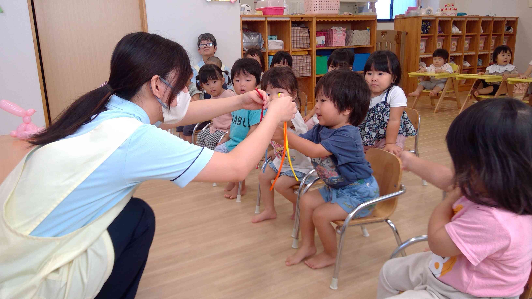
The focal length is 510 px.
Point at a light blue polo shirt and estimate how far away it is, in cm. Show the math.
Pixel: (124, 170)
Edges: (30, 234), (176, 137)
Span in the image = √((176 − 30)² + (234 − 137)²) = 175 px
True span ≈ 49.3 cm
Depth = focal length × true span ÷ span in the image = 510 × 49.3 ÷ 175 = 143.7 cm
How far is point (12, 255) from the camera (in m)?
1.397
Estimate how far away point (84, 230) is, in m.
1.452
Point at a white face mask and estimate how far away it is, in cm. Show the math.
Pixel: (176, 109)
Edges: (171, 123), (177, 92)
Span in the image = √((177 − 171)² + (123 − 92)²) = 32 px
True span ≈ 11.2 cm
Depth = focal length × true span ÷ span in the image = 510 × 11.2 ÷ 32 = 178.5 cm
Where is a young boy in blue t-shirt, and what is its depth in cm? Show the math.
Pixel: (333, 163)
Edges: (319, 267), (344, 69)
Span in the image = √((344 − 319)² + (267 − 69)²) = 200 px
True span ≈ 76.6 cm
Depth = focal length × true span ÷ span in the image = 510 × 76.6 ÷ 200 = 195.3 cm
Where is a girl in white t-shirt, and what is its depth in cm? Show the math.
Pixel: (297, 158)
Edges: (274, 217), (285, 66)
Span in the image = √((285 − 274)² + (217 − 66)²) = 151 px
True span ≈ 72.7 cm
Depth = focal length × true span ÷ span in the image = 510 × 72.7 ÷ 151 = 245.5 cm
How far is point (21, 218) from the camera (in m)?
1.400
